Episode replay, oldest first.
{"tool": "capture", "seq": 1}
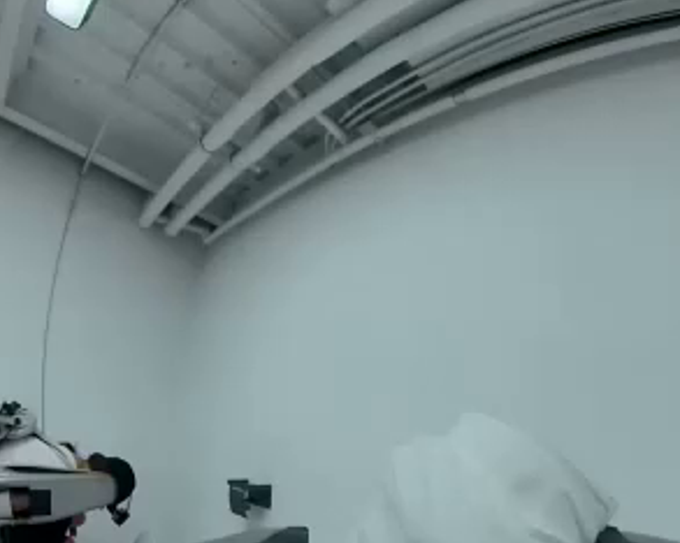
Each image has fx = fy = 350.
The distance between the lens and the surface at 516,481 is 7 cm.
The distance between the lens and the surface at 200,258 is 252 cm.
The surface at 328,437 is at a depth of 105 cm.
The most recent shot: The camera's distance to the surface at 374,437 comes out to 92 cm.
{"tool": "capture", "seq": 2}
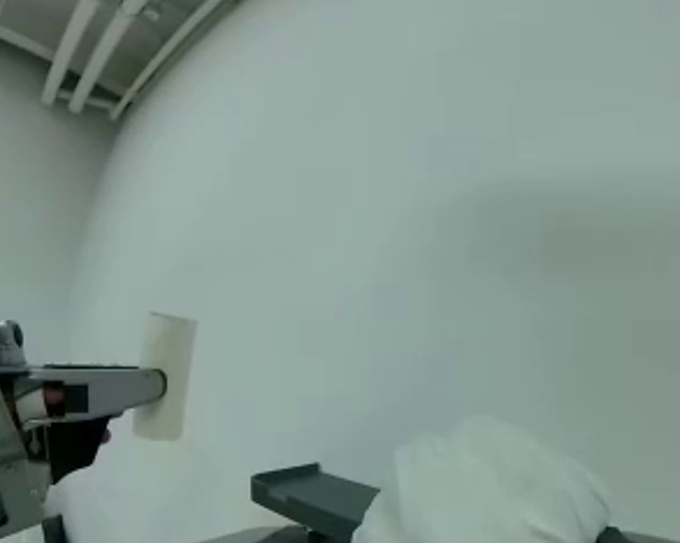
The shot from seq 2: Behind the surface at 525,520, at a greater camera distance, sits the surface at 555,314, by 17 cm.
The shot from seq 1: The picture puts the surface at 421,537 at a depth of 6 cm.
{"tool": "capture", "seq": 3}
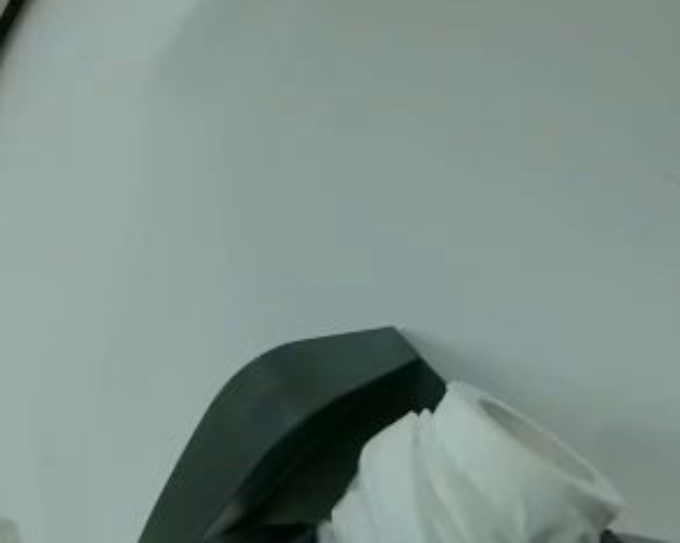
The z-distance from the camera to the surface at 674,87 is 11 cm.
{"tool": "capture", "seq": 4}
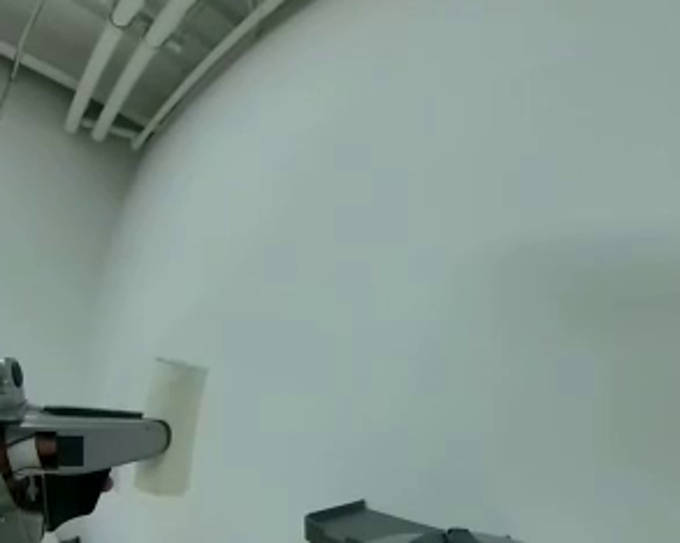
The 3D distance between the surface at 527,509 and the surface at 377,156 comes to 47 cm.
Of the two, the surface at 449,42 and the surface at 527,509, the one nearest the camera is the surface at 527,509.
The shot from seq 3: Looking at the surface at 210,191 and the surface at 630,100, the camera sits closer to the surface at 630,100.
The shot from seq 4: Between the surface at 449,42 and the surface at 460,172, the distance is 28 cm.
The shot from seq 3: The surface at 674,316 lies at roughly 10 cm from the camera.
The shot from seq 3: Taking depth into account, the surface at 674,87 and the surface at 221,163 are 23 cm apart.
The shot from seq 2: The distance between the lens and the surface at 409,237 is 35 cm.
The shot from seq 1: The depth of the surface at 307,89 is 160 cm.
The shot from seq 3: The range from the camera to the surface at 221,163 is 22 cm.
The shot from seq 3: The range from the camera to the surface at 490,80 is 15 cm.
